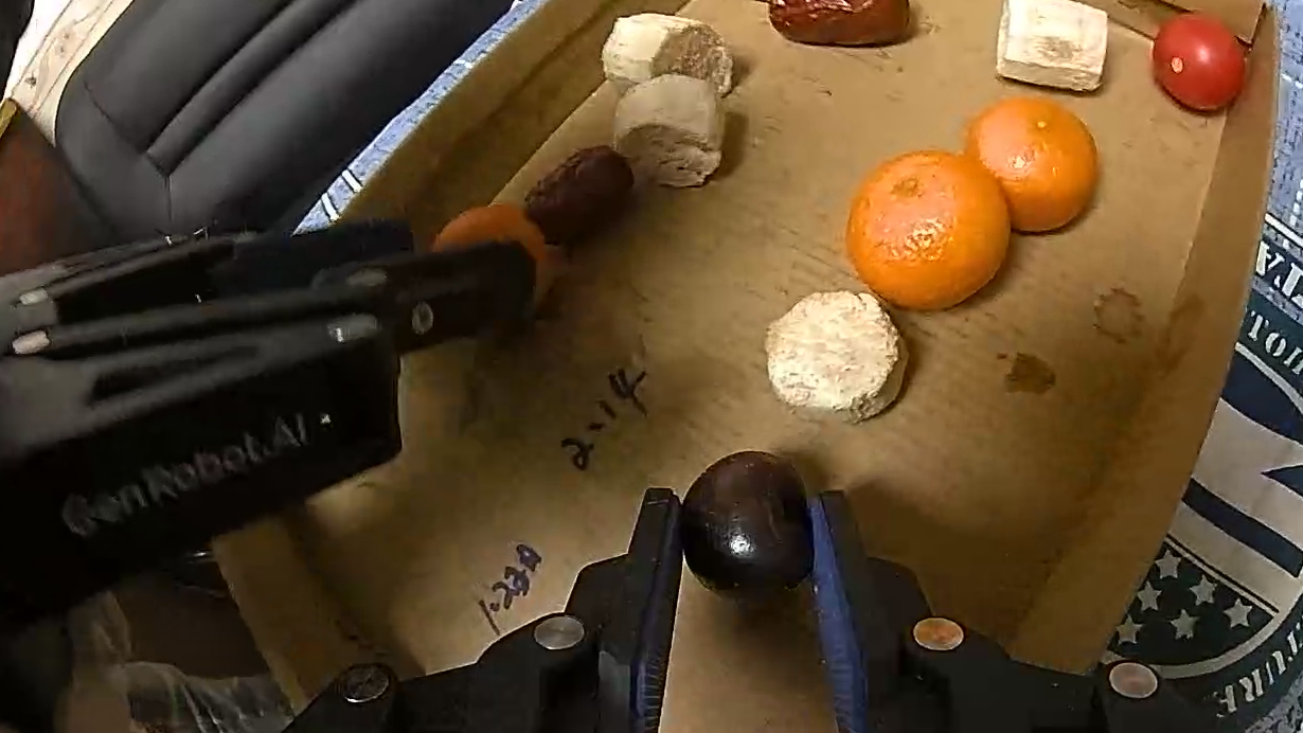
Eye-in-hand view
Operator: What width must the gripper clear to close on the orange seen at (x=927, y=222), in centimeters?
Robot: 3.5 centimetres
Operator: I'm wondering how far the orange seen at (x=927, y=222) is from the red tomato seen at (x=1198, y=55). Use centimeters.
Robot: 11.0 centimetres
